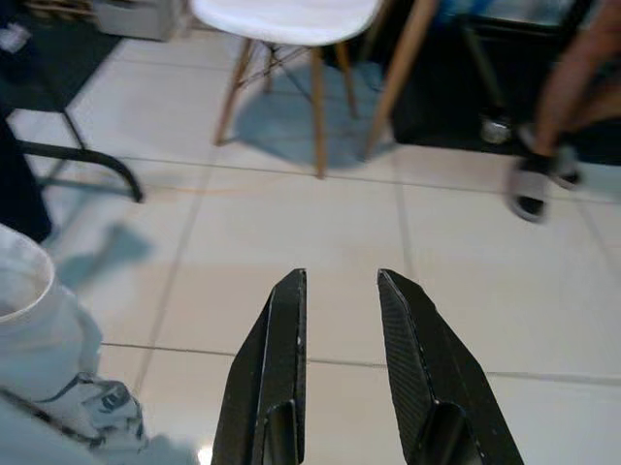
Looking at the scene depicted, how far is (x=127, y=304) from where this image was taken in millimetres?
893

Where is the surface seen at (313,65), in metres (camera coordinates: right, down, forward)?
(0.007, -0.403, 0.968)

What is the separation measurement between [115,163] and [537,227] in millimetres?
1125

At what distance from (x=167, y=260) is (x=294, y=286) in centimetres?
94.4

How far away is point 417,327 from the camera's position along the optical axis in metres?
0.081

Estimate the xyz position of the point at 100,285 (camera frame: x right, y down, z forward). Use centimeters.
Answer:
(-49.2, 13.4, 91.5)

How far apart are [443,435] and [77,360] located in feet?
1.136

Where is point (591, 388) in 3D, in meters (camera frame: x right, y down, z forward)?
(0.581, 0.334, 0.812)

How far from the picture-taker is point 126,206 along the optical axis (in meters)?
1.062

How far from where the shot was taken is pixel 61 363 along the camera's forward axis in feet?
1.011

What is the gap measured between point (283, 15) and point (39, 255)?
2.644 ft

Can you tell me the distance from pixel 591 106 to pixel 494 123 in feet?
0.887

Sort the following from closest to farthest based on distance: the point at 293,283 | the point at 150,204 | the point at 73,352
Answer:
the point at 293,283 < the point at 73,352 < the point at 150,204

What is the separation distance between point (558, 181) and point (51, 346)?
1328 millimetres

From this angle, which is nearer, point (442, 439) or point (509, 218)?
point (442, 439)

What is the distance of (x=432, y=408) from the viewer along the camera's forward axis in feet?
0.221

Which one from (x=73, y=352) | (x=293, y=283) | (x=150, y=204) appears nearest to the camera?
(x=293, y=283)

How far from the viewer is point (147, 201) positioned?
3.524ft

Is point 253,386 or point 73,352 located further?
point 73,352

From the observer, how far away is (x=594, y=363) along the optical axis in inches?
33.21

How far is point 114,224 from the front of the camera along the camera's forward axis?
103.1cm

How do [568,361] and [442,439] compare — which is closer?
[442,439]

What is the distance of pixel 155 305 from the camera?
0.894 metres
